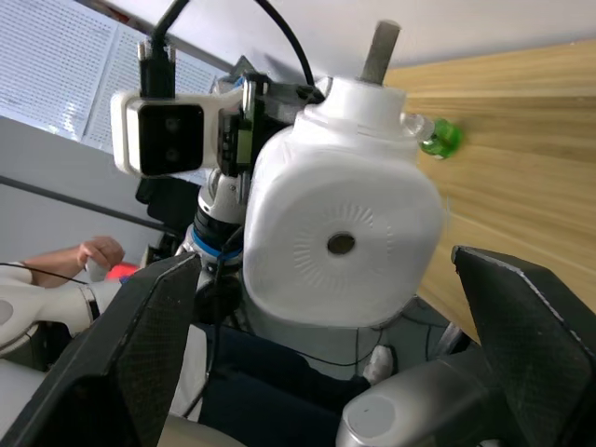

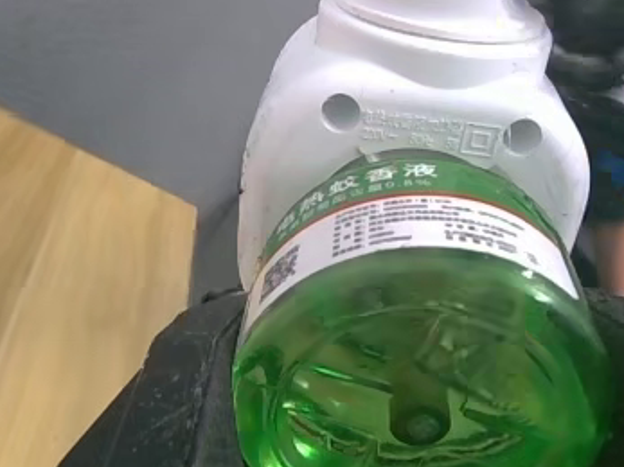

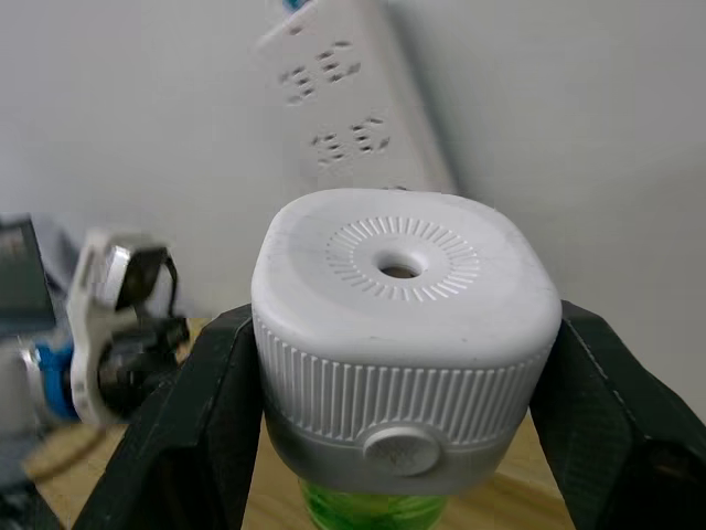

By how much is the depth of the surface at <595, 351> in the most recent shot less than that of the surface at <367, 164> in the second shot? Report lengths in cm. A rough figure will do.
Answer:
2 cm
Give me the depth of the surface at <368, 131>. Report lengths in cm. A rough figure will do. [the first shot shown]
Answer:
Around 10 cm
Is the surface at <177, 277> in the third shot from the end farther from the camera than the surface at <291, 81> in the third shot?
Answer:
No
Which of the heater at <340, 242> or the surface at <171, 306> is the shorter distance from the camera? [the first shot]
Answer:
The surface at <171, 306>
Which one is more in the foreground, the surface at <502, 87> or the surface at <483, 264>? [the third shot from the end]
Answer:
The surface at <483, 264>
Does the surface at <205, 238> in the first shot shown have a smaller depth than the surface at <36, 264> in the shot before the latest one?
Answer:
Yes
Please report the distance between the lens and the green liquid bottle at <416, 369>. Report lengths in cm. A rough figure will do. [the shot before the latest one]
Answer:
Around 8 cm
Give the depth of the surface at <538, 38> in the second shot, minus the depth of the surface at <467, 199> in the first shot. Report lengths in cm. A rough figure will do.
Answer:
-30 cm
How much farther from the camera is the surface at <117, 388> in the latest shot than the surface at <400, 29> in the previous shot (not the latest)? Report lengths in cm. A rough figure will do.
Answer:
16 cm
